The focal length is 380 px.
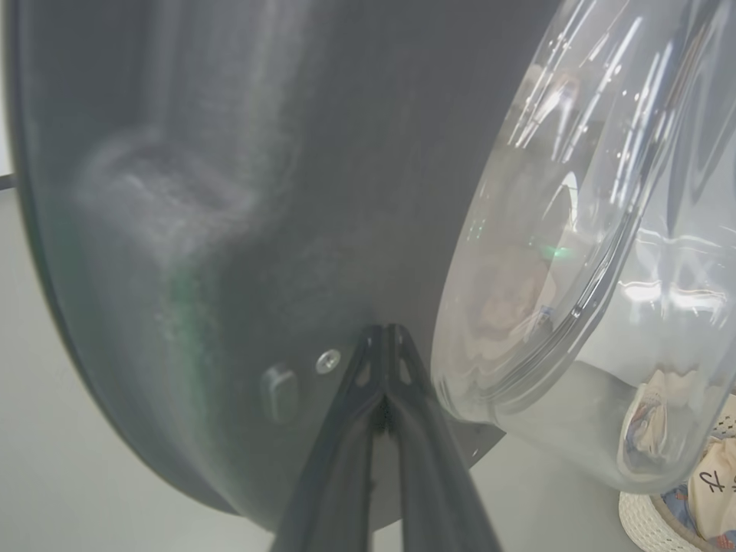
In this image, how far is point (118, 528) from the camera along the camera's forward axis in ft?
1.651

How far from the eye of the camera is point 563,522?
0.468m

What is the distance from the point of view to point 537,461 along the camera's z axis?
53.0 cm

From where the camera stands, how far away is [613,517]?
462 mm

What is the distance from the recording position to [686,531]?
15.71 inches

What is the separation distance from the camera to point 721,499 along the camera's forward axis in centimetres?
42.2

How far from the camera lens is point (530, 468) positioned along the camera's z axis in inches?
20.64

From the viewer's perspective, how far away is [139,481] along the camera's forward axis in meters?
0.549

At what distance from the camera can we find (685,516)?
0.437m
